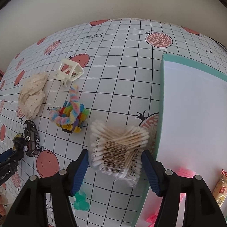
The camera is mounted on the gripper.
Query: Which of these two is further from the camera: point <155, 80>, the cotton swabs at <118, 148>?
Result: point <155, 80>
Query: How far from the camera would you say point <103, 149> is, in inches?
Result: 4.3 in
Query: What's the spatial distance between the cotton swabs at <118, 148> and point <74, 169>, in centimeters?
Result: 5.2 cm
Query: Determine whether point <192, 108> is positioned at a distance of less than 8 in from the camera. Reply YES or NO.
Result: YES
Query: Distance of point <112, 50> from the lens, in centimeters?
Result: 19.9 cm
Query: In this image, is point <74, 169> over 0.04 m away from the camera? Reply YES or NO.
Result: YES
